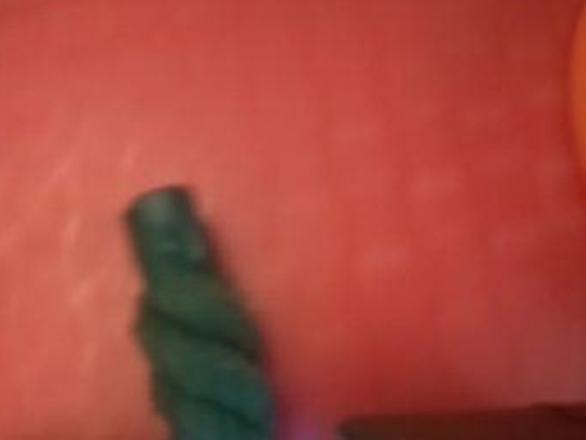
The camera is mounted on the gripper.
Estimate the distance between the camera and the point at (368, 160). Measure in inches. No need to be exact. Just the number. 3
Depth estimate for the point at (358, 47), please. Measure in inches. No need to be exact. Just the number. 3
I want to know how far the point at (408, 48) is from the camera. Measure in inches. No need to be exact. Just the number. 3
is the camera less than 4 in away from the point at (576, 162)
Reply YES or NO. YES
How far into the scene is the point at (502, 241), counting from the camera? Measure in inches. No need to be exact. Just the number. 3
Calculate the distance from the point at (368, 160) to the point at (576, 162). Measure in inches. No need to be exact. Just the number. 1
